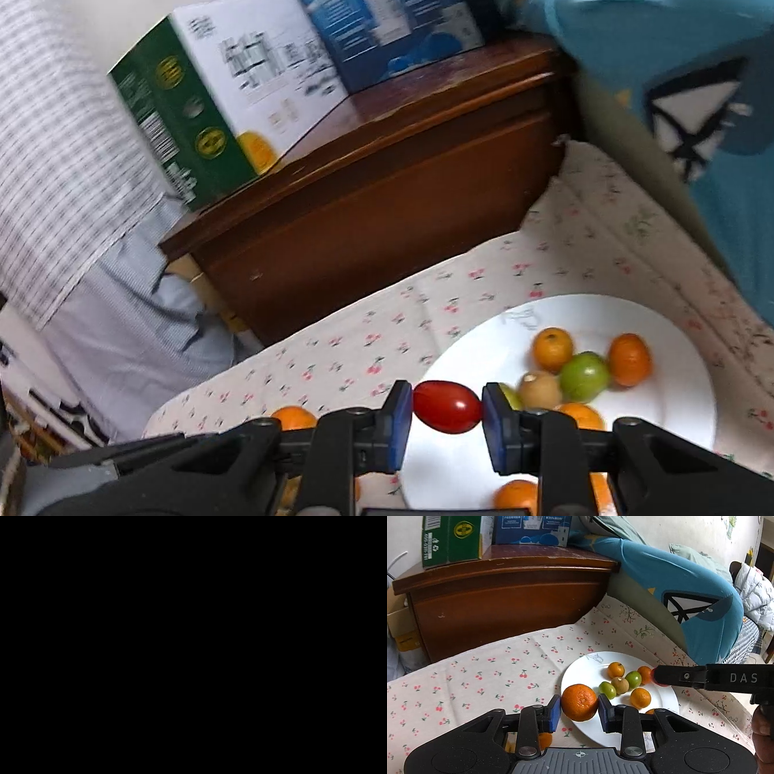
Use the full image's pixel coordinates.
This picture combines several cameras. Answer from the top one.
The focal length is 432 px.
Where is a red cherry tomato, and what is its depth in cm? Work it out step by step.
Pixel: (447, 405)
Edges: (447, 381), (447, 434)
Apparent size = 434 - 381 = 53 px
Actual size ≈ 1.9 cm
Depth = focal length · actual size / apparent size = 432 · 1.9 / 53 = 15.5 cm
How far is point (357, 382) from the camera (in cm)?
36.7
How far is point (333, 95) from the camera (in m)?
0.587
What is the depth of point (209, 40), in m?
0.329
